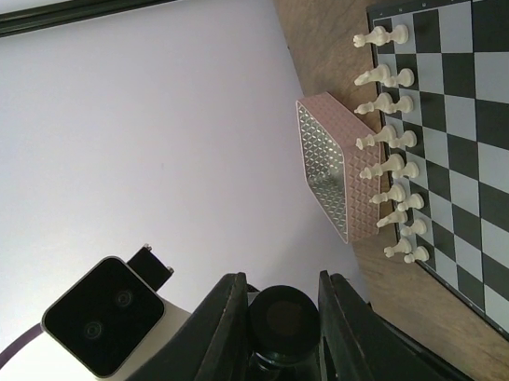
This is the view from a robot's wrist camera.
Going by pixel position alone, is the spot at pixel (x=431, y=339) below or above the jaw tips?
Below.

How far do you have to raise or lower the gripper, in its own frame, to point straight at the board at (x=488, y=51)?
Up by 3.9 centimeters.

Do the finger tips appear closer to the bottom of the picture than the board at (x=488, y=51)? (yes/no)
Yes.

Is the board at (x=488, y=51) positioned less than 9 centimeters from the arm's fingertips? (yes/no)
No.

